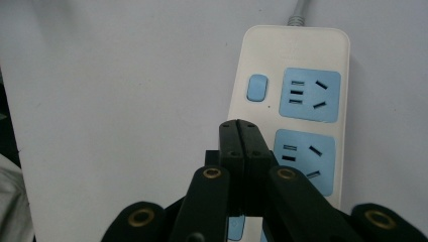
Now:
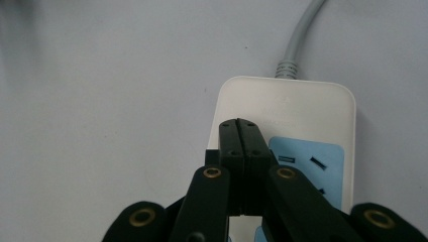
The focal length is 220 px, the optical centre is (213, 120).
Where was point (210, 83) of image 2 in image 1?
[230, 39]
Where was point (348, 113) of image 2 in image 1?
[344, 50]
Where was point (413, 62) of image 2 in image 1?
[396, 18]
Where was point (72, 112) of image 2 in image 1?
[107, 66]
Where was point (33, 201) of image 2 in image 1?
[79, 137]
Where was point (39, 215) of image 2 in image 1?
[85, 148]
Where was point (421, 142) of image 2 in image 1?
[399, 79]
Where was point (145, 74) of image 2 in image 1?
[173, 33]
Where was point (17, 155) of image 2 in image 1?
[60, 103]
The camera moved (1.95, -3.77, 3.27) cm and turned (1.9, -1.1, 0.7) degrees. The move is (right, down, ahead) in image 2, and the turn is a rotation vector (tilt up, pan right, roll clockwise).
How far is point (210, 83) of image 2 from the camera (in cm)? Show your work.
Same point in image 1: (230, 39)
Lens distortion: small
With the camera's turn undone = (230, 39) rotated by (-1.9, 1.1, -0.7) degrees = (233, 47)
Parallax in y = 47 - 83 = -36 px
Pixels from centre = 47 - 120 = -73 px
Depth = (focal length * move down - pixels from centre * move ahead) / parallax = (220 * (-3.77) - (-73) * 3.27) / (-36) = (-829.4 - (-238.71)) / (-36) = -590.69 / (-36) = 16.4 cm
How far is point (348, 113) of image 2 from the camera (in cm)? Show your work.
Same point in image 1: (344, 50)
Lens distortion: small
With the camera's turn undone = (344, 50) rotated by (-1.9, 1.1, -0.7) degrees = (348, 56)
Parallax in y = 56 - 113 = -57 px
Pixels from centre = 56 - 120 = -64 px
Depth = (focal length * move down - pixels from centre * move ahead) / parallax = (220 * (-3.77) - (-64) * 3.27) / (-57) = (-829.4 - (-209.28)) / (-57) = -620.12 / (-57) = 10.9 cm
